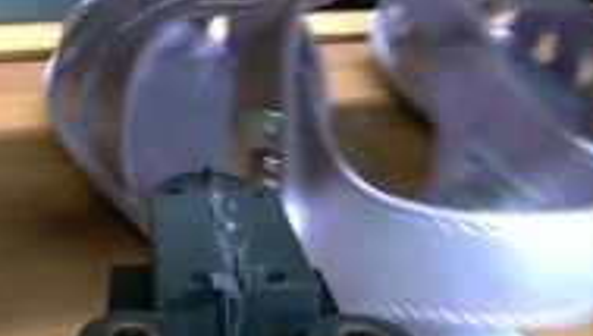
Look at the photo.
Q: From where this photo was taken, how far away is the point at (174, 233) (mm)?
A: About 88 millimetres
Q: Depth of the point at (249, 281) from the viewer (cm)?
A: About 8 centimetres
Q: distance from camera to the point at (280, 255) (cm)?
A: About 8 centimetres
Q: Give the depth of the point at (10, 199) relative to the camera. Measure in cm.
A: About 17 centimetres
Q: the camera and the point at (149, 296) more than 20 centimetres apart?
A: No
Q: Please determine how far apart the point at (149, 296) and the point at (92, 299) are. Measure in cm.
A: About 7 centimetres
